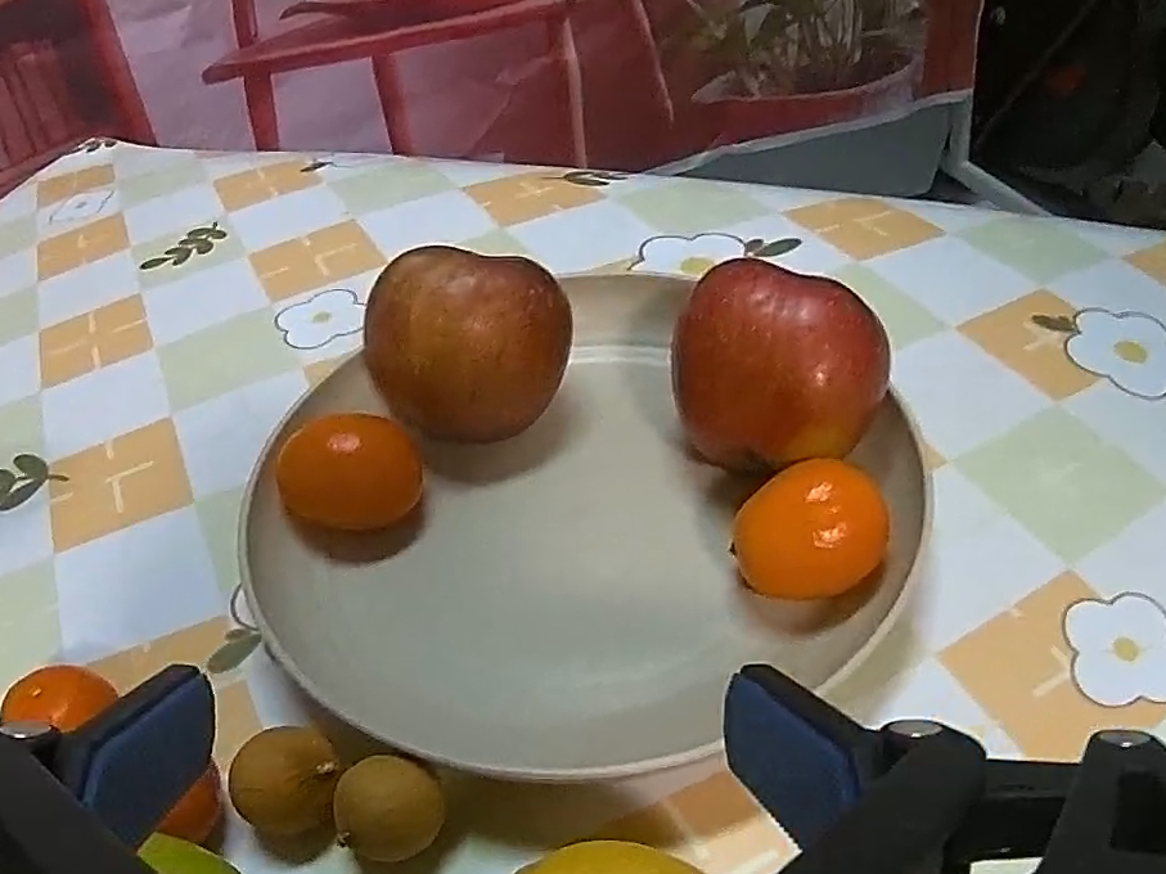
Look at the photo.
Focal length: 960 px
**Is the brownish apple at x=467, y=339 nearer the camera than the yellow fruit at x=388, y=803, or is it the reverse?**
The yellow fruit.

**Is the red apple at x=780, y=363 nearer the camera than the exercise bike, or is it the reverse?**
The red apple.

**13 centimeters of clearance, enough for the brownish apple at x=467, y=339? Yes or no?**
Yes.

